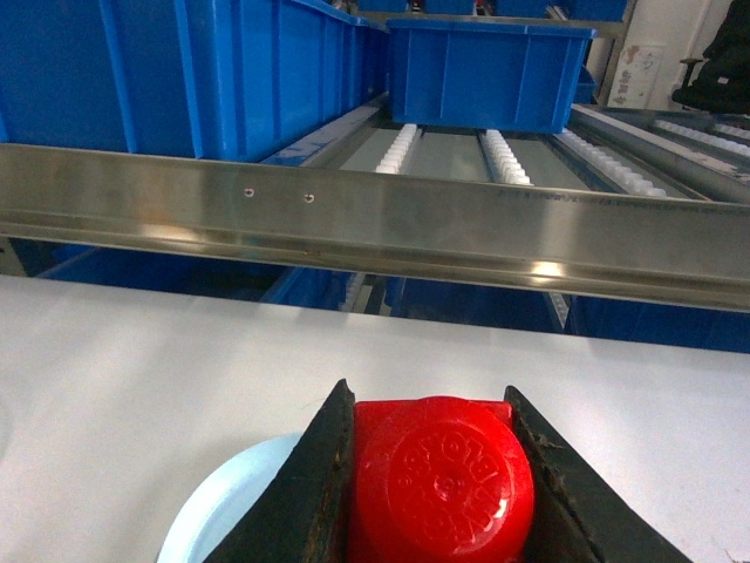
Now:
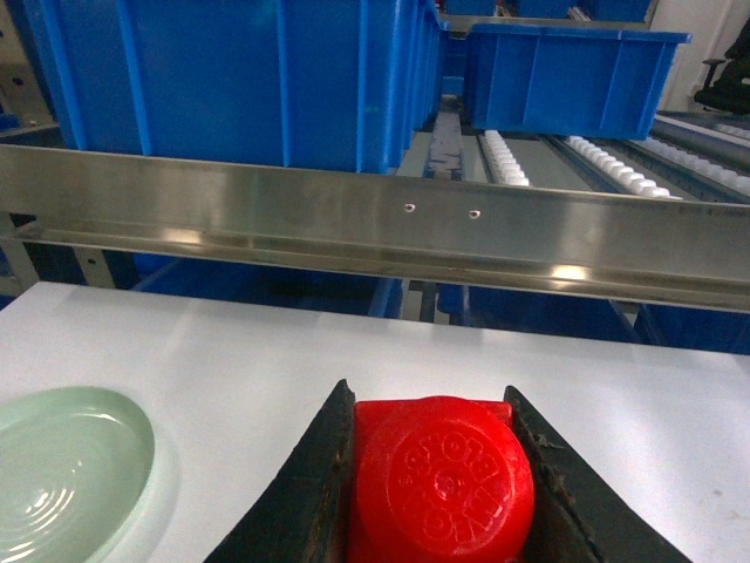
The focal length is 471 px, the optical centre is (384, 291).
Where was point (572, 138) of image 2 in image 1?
[488, 132]
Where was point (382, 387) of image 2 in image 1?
[232, 365]
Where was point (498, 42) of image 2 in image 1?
[410, 37]
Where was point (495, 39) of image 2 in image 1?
[407, 34]
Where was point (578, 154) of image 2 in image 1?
[486, 146]
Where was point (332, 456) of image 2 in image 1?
on the gripper
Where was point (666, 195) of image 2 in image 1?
[526, 182]
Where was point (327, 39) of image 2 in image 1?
[149, 29]
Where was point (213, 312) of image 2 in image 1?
[94, 295]
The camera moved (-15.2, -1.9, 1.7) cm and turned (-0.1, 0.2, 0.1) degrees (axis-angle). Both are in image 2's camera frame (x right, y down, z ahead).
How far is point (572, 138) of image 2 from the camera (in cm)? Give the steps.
Same point in image 1: (488, 132)
Lens distortion: small
Corrected for the turn = (488, 132) rotated by (0.1, -0.2, -0.1) degrees = (486, 131)
Disparity in x = 486 - 572 = -86 px
Pixels from centre = 486 - 384 = 102 px
Depth = (focal length · move right - pixels from centre · move ahead) / disparity = (471 · (-15.2) - 102 · 1.7) / (-86) = (-7159.2 - 173.4) / (-86) = -7332.6 / (-86) = 85.3 cm
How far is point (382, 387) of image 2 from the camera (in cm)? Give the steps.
Same point in image 1: (232, 365)
Lens distortion: small
Corrected for the turn = (232, 365) rotated by (0.1, -0.2, -0.1) degrees = (230, 365)
Disparity in x = 230 - 382 = -152 px
Pixels from centre = 230 - 384 = -154 px
Depth = (focal length · move right - pixels from centre · move ahead) / disparity = (471 · (-15.2) - (-154) · 1.7) / (-152) = (-7159.2 - (-261.8)) / (-152) = -6897.4 / (-152) = 45.4 cm
